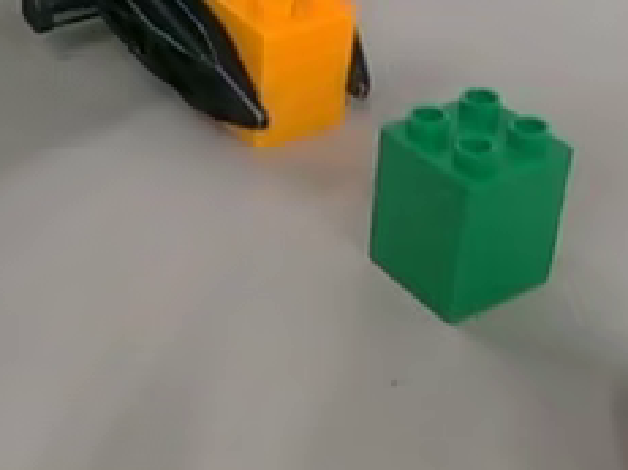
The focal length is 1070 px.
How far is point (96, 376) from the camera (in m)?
0.237
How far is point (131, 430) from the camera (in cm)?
22.3
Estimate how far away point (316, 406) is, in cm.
22.9
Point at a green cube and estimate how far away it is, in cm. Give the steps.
Location: (468, 175)
Edge pixels: (377, 197), (558, 215)
Apparent span = sqrt((558 - 377)^2 + (215 - 197)^2) = 182 px
Physical span: about 4.2 cm
Depth = focal length * physical span / apparent span = 1070 * 4.2 / 182 = 24.7 cm
